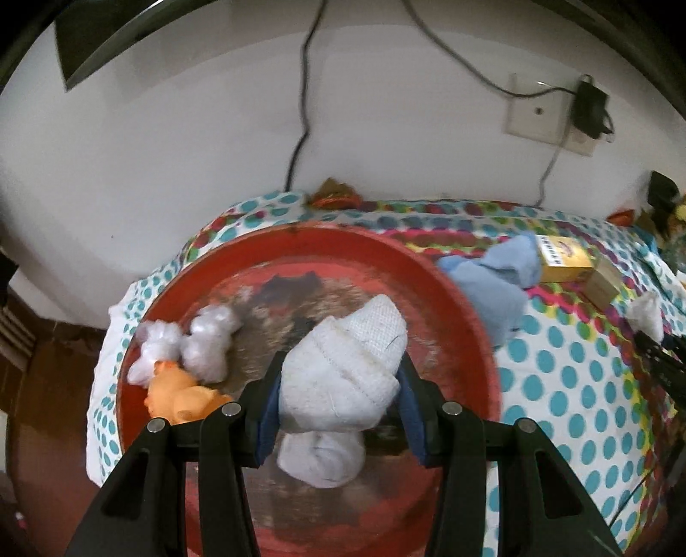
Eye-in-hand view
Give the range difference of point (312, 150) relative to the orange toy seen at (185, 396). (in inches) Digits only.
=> 5.5
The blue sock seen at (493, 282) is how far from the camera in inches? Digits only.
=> 7.9
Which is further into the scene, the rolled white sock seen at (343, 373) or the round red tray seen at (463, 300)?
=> round red tray
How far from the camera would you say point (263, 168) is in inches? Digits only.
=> 12.5
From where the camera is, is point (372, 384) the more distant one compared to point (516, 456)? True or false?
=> True.
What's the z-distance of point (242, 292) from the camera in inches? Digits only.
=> 10.5
